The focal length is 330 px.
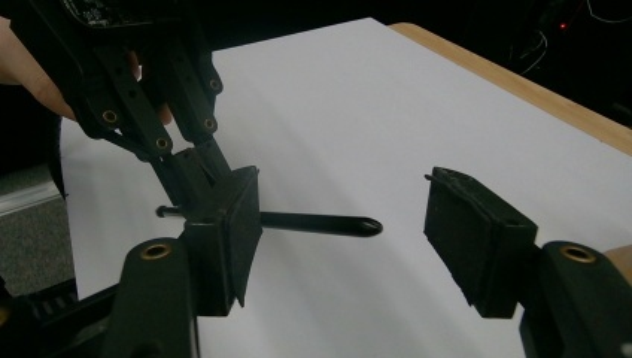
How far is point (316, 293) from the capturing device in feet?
0.73

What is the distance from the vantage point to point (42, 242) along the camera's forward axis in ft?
3.15

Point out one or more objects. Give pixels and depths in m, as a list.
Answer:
- dark pen (321, 223): 0.123 m

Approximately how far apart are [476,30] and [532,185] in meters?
1.29

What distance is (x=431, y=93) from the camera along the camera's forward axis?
0.41 meters

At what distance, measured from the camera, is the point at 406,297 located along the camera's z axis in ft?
0.72

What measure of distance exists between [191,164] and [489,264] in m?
0.13

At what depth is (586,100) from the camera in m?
1.44

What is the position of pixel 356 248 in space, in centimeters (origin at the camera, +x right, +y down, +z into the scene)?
(3.2, 5.3, 24.7)

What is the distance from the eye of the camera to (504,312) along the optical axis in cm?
7.6

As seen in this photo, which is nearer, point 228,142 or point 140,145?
point 140,145

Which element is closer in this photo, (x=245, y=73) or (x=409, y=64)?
(x=245, y=73)

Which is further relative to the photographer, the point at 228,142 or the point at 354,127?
the point at 354,127

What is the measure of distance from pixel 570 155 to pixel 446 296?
9.11 inches

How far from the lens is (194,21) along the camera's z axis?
15.9 centimetres

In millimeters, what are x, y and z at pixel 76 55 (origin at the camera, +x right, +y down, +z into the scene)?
(-89, -46, 120)

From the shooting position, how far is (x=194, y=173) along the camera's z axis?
0.15 m

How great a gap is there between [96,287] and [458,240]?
9.48 inches
